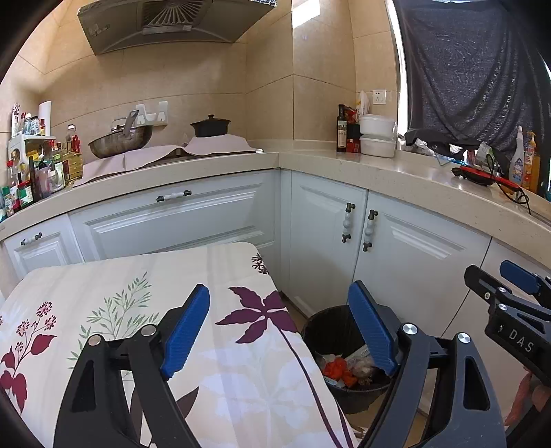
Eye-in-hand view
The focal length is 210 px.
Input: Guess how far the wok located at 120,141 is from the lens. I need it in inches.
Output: About 22.4in
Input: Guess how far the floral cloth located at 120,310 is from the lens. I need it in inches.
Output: About 10.1in
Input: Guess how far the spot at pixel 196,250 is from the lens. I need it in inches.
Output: About 17.6in
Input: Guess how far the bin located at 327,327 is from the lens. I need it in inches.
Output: About 20.0in
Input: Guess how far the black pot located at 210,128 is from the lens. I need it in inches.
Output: About 32.3in
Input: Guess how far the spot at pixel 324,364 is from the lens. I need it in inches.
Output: About 17.5in
